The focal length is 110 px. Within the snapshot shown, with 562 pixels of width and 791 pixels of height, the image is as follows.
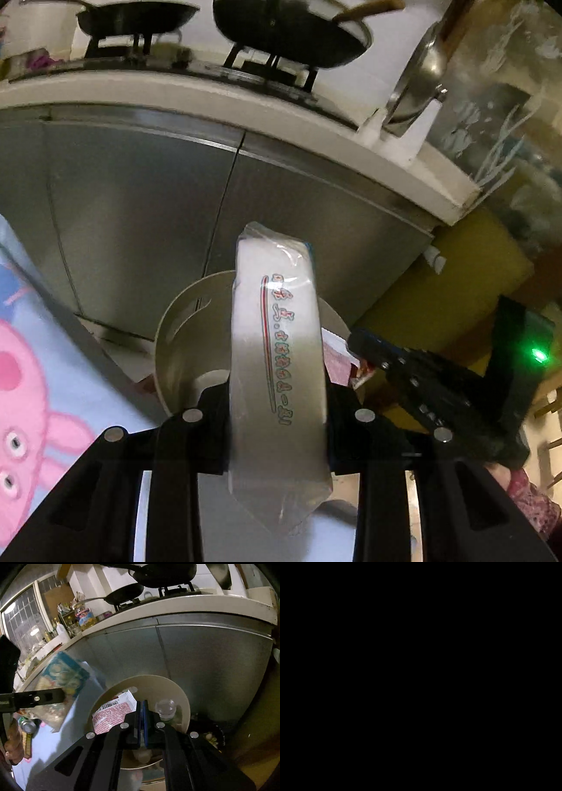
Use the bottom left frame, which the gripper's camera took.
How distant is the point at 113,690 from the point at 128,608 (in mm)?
355

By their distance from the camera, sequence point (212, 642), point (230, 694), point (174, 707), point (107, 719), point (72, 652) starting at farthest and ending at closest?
1. point (72, 652)
2. point (230, 694)
3. point (212, 642)
4. point (174, 707)
5. point (107, 719)

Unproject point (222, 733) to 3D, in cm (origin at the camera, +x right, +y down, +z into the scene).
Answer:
(39.9, 26.6, 36.3)

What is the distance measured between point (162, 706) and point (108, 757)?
16.2 centimetres

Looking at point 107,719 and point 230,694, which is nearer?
point 107,719

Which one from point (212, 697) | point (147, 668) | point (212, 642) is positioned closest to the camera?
point (212, 642)

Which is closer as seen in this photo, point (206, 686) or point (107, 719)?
point (107, 719)

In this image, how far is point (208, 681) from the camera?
30.8 centimetres

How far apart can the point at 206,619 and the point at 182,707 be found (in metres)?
0.212

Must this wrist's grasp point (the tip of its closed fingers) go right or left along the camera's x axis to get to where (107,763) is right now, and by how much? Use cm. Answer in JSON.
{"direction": "left", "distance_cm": 1.9}

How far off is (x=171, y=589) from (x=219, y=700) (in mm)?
583

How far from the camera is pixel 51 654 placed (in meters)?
0.649

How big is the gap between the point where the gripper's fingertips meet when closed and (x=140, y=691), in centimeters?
14.5

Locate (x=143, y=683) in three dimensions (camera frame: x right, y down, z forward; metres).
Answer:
(0.007, 0.012, 0.260)

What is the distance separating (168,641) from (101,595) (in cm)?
113.5

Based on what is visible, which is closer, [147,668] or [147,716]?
[147,716]

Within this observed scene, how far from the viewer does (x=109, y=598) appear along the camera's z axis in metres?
0.528

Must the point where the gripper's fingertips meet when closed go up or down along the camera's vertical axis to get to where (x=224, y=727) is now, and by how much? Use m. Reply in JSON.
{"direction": "down", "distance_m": 0.202}

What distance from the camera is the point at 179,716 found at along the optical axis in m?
0.178

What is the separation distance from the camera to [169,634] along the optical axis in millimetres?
305

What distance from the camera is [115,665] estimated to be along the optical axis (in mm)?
735

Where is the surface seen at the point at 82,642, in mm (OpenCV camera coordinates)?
(-508, -314, 798)

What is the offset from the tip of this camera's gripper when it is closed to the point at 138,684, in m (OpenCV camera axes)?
(-0.007, -0.021, 0.139)

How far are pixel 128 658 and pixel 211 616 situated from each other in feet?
1.478

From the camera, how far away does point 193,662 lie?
1.005 ft

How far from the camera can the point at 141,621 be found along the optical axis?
0.343 m

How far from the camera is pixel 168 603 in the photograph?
223 mm
